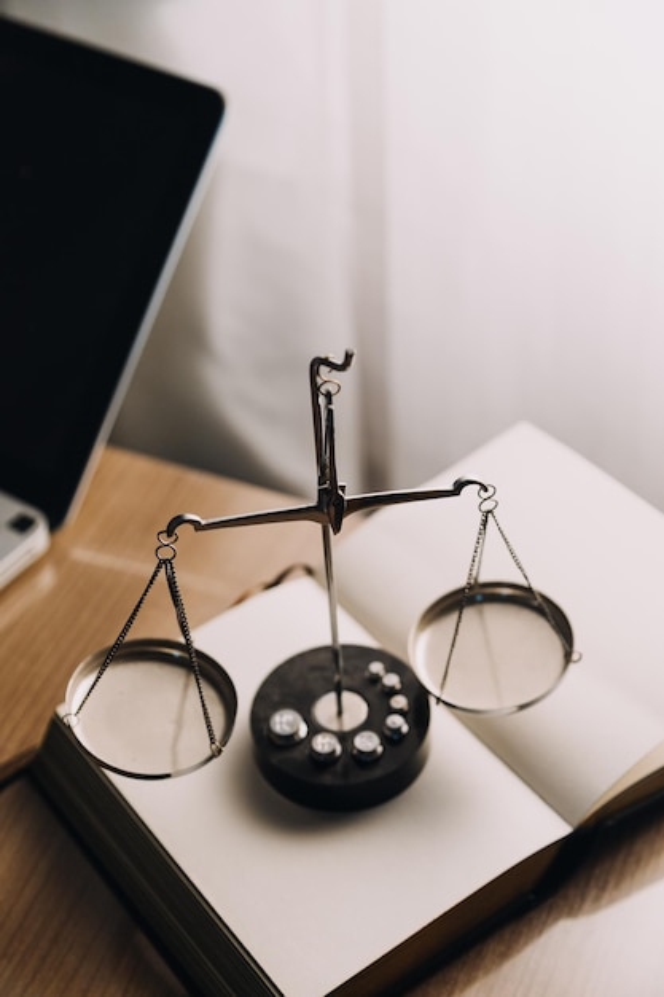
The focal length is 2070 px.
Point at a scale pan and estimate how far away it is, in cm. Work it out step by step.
Pixel: (150, 709)
Endpoints: (67, 707), (236, 711)
Size in pixels = √((236 - 67)² + (711 - 707)²) = 169 px
Physical size ≈ 7.0 cm
Distance from the camera = focal length × physical size / size in pixels = 2070 × 7.0 / 169 = 85.7 cm
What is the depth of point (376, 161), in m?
1.121
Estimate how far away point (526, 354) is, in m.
1.109
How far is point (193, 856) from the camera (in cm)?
87.4
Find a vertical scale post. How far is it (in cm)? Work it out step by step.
Pixel: (328, 494)
Endpoints: (325, 357), (338, 714)
Size in pixels = √((338 - 325)² + (714 - 357)²) = 357 px
Physical size ≈ 14.0 cm
Distance from the camera = focal length × physical size / size in pixels = 2070 × 14.0 / 357 = 81.2 cm
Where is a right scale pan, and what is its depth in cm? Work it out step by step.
Pixel: (491, 647)
Endpoints: (411, 656), (572, 639)
Size in pixels = √((572 - 411)² + (656 - 639)²) = 162 px
Physical size ≈ 6.9 cm
Distance from the camera = focal length × physical size / size in pixels = 2070 × 6.9 / 162 = 88.2 cm
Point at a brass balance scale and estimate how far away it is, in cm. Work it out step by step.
Pixel: (328, 685)
Endpoints: (70, 728), (558, 609)
Size in pixels = √((558 - 70)² + (728 - 609)²) = 502 px
Physical size ≈ 21.3 cm
Distance from the camera = focal length × physical size / size in pixels = 2070 × 21.3 / 502 = 87.8 cm
